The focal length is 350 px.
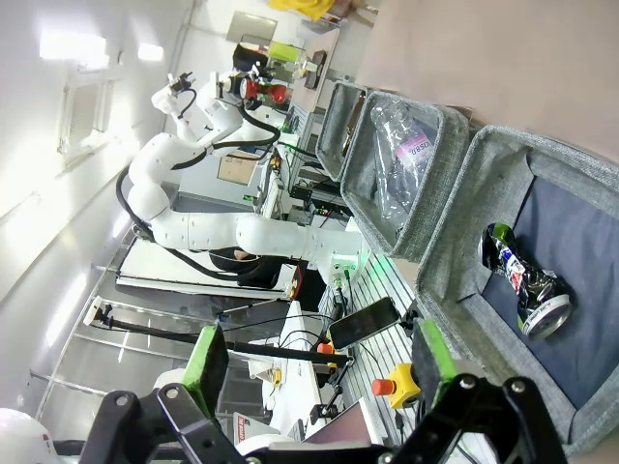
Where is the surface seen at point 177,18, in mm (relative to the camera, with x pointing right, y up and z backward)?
(-1976, 3288, -4233)

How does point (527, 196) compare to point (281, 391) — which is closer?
point (527, 196)

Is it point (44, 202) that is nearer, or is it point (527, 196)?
point (527, 196)

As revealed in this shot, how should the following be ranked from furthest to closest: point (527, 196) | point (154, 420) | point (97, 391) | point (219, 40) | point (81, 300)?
point (219, 40), point (81, 300), point (97, 391), point (527, 196), point (154, 420)

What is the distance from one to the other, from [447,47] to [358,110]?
37.3cm

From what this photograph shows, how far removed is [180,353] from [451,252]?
342.0 cm

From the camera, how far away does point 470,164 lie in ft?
1.18

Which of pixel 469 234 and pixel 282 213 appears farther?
pixel 282 213

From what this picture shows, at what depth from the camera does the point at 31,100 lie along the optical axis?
1664 mm

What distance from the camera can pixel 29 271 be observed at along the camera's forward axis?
2141 millimetres

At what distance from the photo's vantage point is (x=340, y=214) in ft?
8.62

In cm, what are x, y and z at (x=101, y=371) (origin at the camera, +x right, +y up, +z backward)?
(-196.6, -124.5, -272.5)

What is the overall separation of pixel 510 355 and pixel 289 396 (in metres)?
0.98

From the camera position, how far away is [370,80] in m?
0.91

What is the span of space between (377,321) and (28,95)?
2.46m

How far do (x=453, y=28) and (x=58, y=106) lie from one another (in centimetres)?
271.7

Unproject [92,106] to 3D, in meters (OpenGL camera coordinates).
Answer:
(-1.988, 1.212, -2.607)

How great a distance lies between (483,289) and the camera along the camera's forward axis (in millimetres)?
394

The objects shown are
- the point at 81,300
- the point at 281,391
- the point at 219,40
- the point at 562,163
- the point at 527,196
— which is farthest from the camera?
the point at 219,40

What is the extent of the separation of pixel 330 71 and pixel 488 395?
238.9 cm

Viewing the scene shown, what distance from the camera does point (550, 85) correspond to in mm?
324

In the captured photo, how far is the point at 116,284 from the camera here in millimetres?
3669

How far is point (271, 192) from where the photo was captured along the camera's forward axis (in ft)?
9.24
